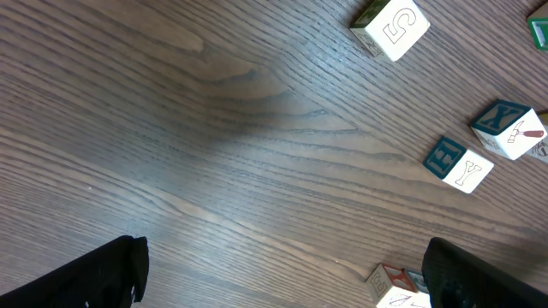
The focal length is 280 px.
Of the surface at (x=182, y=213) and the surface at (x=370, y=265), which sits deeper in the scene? the surface at (x=370, y=265)
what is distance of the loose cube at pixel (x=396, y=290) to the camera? 26.0 cm
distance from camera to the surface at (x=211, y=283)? 27.5 cm
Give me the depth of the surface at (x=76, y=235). 23.7 cm
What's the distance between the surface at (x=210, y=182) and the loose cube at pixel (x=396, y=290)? 20.0 cm
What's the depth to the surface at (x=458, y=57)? 20.8 cm
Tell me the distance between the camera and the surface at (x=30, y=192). 21.7 cm
